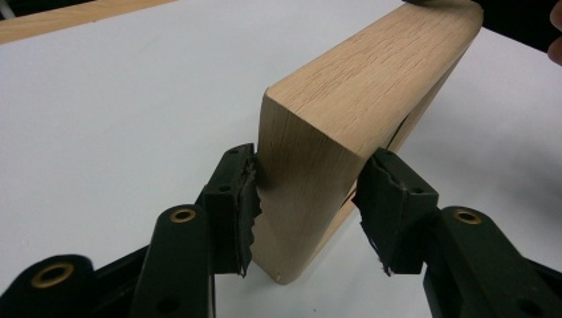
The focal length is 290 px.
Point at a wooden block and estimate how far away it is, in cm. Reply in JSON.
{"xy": [343, 109], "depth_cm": 8.2}
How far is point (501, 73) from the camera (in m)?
0.323
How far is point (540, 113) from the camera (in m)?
0.284
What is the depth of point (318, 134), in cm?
7.7
